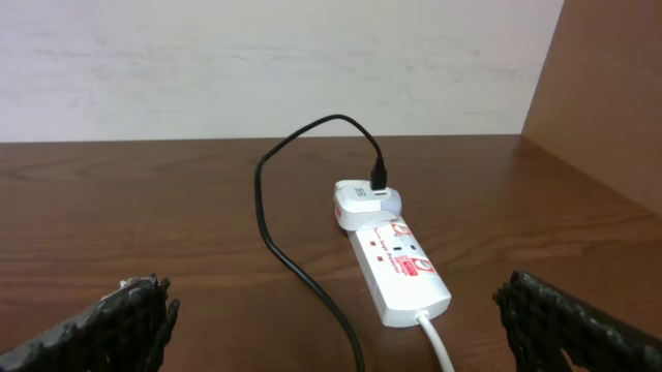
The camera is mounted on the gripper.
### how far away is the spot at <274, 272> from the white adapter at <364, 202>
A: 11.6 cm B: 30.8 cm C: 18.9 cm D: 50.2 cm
A

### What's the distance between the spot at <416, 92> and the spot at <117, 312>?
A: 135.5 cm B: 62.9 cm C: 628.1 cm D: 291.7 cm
B

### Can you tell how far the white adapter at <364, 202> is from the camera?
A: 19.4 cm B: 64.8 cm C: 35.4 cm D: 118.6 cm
C

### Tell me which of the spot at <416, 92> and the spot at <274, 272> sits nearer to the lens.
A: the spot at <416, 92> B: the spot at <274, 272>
B

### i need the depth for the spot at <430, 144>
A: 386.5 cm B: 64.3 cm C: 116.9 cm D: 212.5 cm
B

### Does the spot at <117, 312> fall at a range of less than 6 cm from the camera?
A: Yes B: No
B

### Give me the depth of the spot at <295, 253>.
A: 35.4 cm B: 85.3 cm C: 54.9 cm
A

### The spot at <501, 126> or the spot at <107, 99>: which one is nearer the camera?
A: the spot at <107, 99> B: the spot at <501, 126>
A

